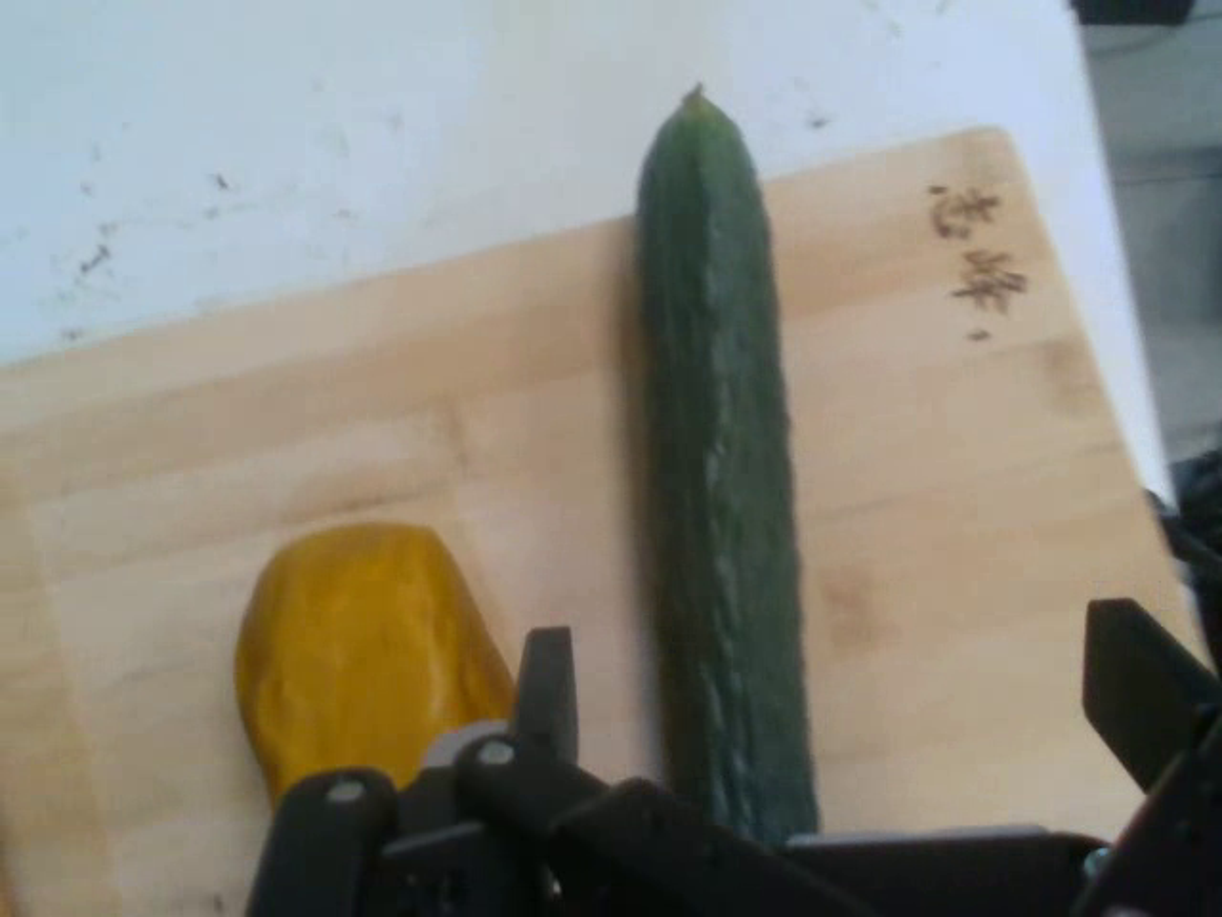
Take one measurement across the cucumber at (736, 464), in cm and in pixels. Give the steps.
True size: about 3.7 cm
Opposite edges: (648, 471), (791, 461)
Size in pixels = sqrt((791 - 648)^2 + (471 - 461)^2) = 143 px
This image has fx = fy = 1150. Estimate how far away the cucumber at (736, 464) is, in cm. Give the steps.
Distance = focal length * true size / size in pixels = 1150 * 3.7 / 143 = 29.8 cm
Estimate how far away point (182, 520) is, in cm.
32.8
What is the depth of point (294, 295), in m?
0.346
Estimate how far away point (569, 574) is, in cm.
31.6
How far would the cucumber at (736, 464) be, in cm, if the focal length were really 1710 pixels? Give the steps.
Distance = focal length * true size / size in pixels = 1710 * 3.7 / 143 = 44.2 cm
